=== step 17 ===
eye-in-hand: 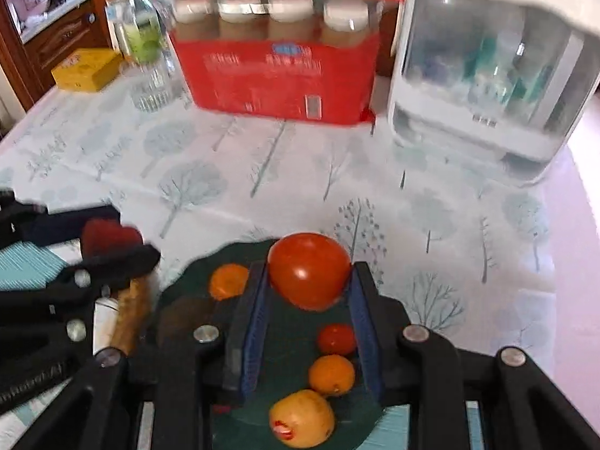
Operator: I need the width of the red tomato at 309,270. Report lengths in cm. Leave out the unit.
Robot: 3.0
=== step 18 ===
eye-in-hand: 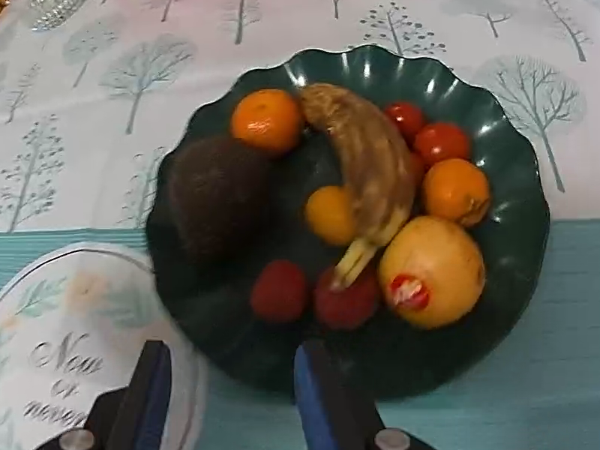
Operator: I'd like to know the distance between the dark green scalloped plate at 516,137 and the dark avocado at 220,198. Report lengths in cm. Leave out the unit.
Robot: 18.2
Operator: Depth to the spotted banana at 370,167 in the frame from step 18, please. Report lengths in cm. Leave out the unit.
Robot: 21.2
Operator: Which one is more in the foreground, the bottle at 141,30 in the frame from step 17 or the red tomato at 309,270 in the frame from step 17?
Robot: red tomato
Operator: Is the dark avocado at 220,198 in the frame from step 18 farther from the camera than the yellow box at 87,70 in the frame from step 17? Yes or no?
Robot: no
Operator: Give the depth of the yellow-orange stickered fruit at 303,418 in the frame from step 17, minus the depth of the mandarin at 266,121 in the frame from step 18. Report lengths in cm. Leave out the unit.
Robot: -7.3
